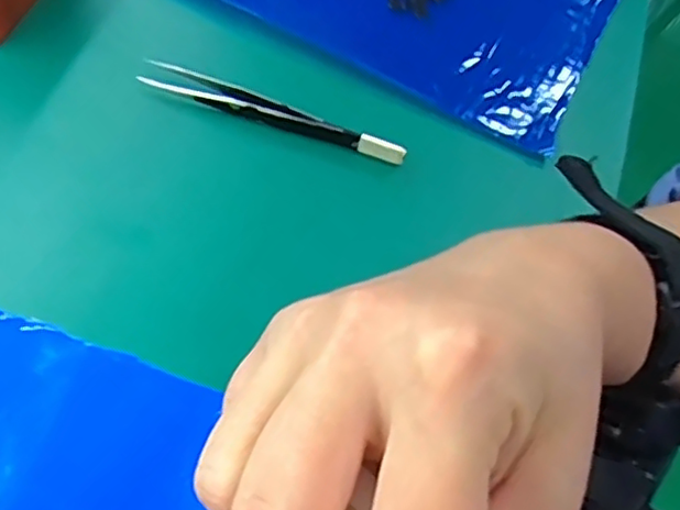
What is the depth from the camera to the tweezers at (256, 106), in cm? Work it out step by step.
Edges: (140, 77), (403, 161)
Actual span parallel to the image plane ≈ 12.8 cm
Span in pixels = √((403 - 140)² + (161 - 77)²) = 276 px
Focal length ≈ 680 px
Distance from the camera = focal length × actual span / span in pixels = 680 × 12.8 / 276 = 31.5 cm
